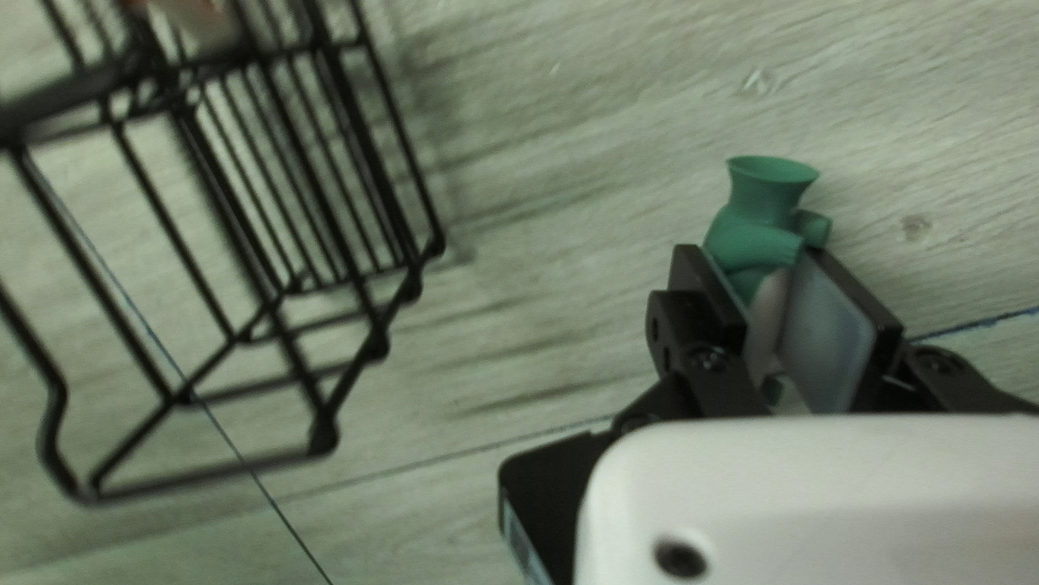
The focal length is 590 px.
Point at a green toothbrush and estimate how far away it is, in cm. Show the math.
Position in the image: (754, 233)
Edges: (707, 253), (817, 171)
Size in the image = sqrt((817 - 707)**2 + (253 - 171)**2) = 137 px
True size ~ 3.4 cm
Depth = focal length * true size / size in the image = 590 * 3.4 / 137 = 14.6 cm
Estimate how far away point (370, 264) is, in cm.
19.8
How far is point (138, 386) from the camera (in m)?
0.231
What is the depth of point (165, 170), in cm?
19.2
